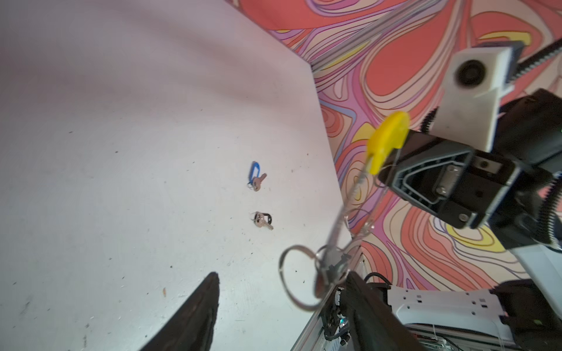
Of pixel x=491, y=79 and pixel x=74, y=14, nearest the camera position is pixel x=491, y=79.
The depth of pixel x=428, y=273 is 697 millimeters.
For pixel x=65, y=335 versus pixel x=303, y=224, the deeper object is pixel x=303, y=224.
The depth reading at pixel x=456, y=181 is 182 millimeters.
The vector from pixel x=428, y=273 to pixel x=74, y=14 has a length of 1023 millimeters.
